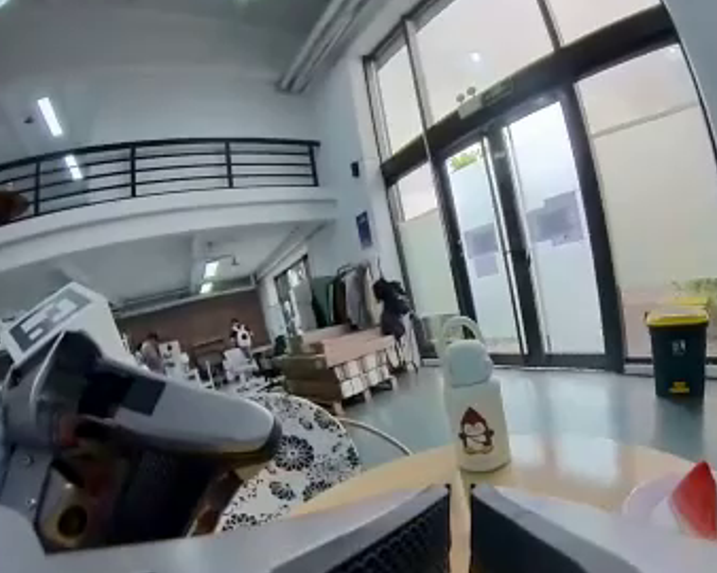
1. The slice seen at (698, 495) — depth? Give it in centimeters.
The slice seen at (698, 495) sits 12.6cm from the camera.
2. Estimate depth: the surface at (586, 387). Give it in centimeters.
The surface at (586, 387) is at a depth of 186.5cm.
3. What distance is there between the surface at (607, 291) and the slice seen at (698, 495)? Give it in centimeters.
As the crow flies, the surface at (607, 291) to the slice seen at (698, 495) is 239.0cm.
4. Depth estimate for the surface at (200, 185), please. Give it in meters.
The surface at (200, 185) lies at roughly 4.307m from the camera.
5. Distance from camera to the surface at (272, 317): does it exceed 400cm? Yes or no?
yes
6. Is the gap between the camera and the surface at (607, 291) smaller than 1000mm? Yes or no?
no
